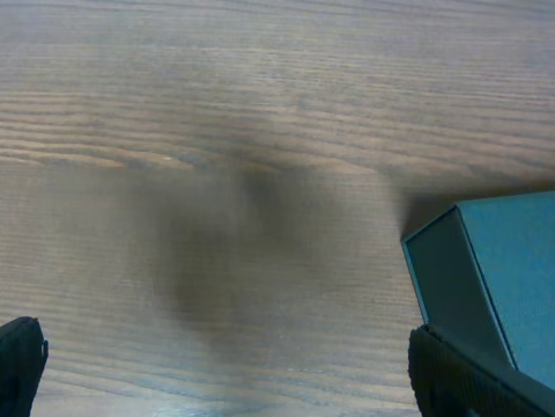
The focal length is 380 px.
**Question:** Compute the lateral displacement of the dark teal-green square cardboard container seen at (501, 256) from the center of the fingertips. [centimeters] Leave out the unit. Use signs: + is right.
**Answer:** 15.7

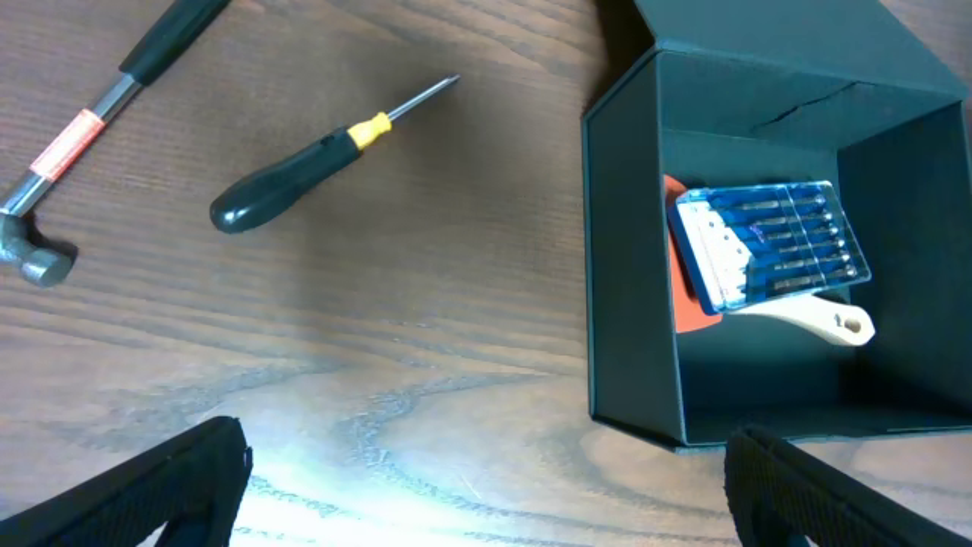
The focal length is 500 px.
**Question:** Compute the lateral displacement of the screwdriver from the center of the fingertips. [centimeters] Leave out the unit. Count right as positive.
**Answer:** -10.8

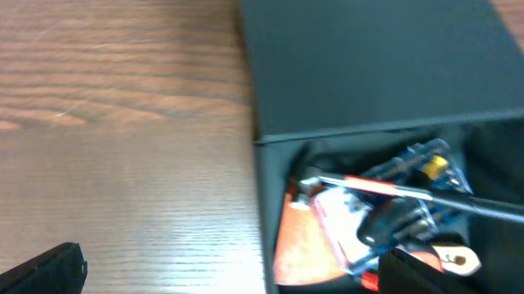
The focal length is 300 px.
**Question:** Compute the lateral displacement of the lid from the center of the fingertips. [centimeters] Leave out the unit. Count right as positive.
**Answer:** 10.8

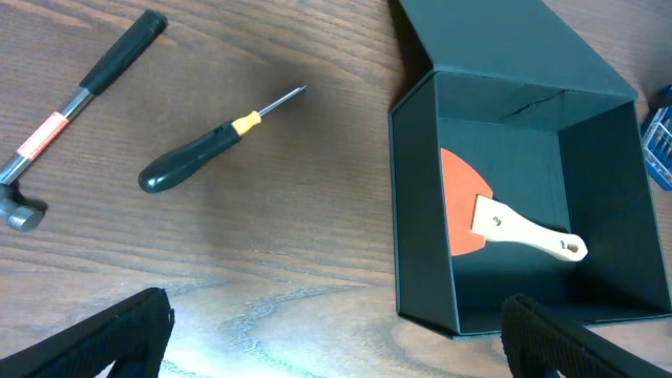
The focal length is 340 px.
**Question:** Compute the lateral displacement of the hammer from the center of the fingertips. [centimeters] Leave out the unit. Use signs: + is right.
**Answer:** -20.2

